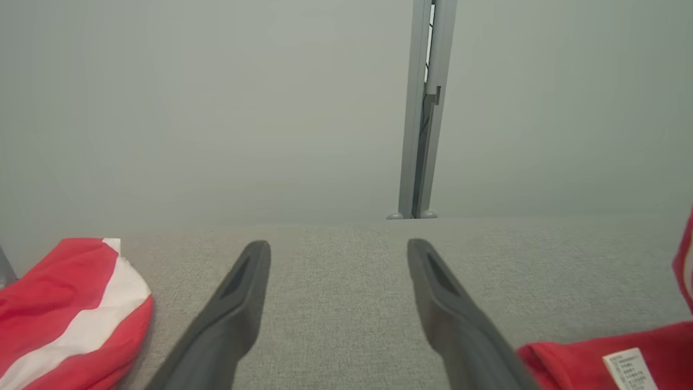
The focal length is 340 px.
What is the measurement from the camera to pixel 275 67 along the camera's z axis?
2.093ft

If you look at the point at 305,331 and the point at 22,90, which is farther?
the point at 22,90

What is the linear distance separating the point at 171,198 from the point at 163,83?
232 mm

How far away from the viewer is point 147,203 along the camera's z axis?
73.9 centimetres

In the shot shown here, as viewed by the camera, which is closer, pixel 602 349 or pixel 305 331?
pixel 602 349

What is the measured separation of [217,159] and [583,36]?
723mm

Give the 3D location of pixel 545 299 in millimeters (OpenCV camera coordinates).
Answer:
(171, 89, 288)

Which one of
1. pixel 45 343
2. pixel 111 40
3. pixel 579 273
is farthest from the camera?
pixel 111 40

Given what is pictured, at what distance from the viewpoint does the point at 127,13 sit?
60.0 centimetres

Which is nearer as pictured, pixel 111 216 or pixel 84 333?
pixel 84 333

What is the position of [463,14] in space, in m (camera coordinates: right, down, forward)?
(0.203, -0.312, 0.621)

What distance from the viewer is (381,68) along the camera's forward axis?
64.3 centimetres

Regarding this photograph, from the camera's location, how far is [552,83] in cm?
66.4

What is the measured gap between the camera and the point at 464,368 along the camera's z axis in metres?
0.07

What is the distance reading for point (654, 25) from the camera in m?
0.62

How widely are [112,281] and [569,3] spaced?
0.78 metres

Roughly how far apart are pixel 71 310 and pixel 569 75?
81.2 centimetres

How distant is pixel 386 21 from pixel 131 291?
56.2 centimetres

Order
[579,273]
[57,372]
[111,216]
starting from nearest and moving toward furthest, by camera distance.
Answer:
[57,372] < [579,273] < [111,216]

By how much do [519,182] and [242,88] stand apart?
1.941 feet

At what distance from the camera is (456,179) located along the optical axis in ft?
2.43

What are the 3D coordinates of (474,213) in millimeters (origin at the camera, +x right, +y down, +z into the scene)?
(283, 41, 762)

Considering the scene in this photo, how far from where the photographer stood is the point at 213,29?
0.61 metres
